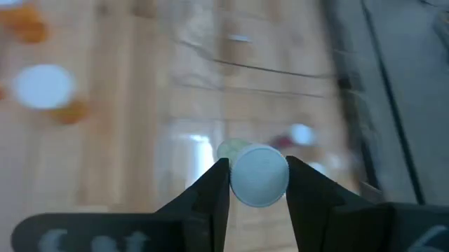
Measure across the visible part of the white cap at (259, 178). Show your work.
Physical size ≈ 2.6 cm
Edge pixels: (259, 144), (259, 206)
Size in the image = 206 − 144 = 62 px
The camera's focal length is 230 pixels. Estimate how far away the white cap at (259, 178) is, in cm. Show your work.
Depth = focal length × physical size / size in the image = 230 × 2.6 / 62 = 9.6 cm
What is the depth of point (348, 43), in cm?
50.0
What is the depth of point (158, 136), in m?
0.30
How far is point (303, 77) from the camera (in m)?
0.41
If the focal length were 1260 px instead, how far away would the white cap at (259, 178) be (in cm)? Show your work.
Depth = focal length × physical size / size in the image = 1260 × 2.6 / 62 = 52.8 cm
